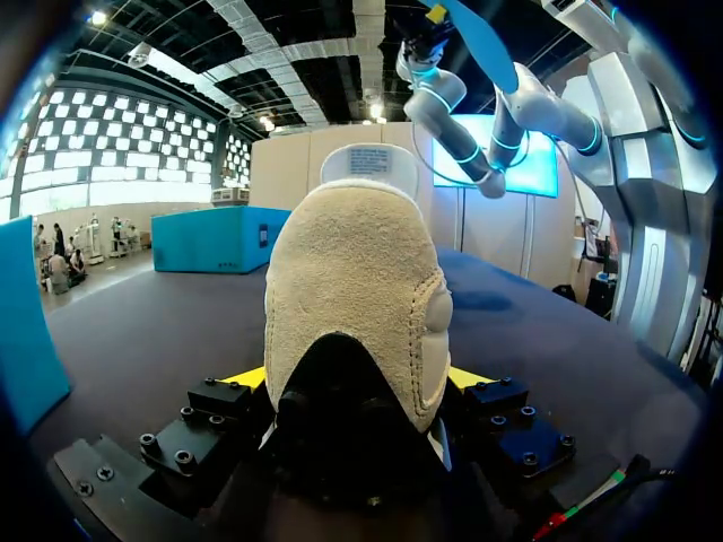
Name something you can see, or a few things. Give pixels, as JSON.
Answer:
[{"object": "insole", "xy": [480, 38]}]

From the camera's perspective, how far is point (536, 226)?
2047 mm

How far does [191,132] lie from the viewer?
4.663 metres

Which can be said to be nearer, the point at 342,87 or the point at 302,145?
the point at 302,145

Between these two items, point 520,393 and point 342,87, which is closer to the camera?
point 520,393

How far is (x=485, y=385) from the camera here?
73 millimetres

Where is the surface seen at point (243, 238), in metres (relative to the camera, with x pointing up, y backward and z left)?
(0.077, -0.440, 0.235)

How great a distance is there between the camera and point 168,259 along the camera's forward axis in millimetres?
444

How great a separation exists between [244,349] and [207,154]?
789.1 centimetres

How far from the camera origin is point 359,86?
4495 mm

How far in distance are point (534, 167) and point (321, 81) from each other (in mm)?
5426

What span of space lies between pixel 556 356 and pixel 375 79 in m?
5.933

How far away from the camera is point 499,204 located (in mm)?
2049

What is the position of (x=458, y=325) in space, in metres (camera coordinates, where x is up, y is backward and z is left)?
(-0.056, -0.250, -0.112)

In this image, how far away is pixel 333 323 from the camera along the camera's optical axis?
0.059m

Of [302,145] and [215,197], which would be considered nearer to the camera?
[302,145]

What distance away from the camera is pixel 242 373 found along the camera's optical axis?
0.157 metres

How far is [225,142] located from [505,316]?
8.076m
